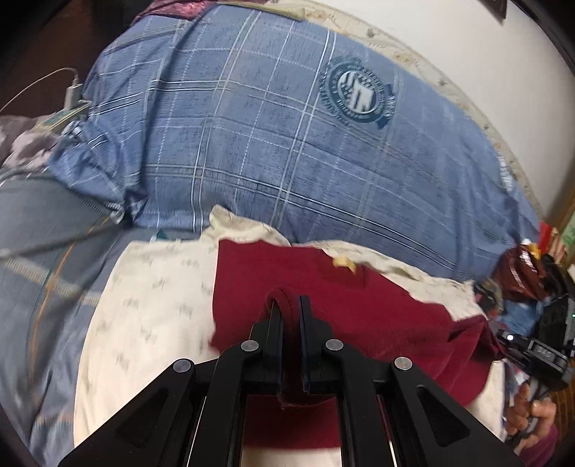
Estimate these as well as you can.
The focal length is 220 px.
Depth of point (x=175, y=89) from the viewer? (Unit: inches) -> 11.7
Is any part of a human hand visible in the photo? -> Yes, it is.
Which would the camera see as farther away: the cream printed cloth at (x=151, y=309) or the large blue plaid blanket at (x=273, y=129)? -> large blue plaid blanket
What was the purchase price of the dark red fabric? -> The photo cannot show its price.
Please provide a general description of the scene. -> A large blue fabric with pale lines and a round emblem is spread across the scene, above a cream cloth on which a dark red piece of fabric lies. Black legs resembling those of a tripod rise in the foreground, and patches of light are scattered over the fabrics. At the right edge, a hand is visible beside a black camera-like device.
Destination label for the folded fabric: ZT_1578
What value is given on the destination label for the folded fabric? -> ZT_1578
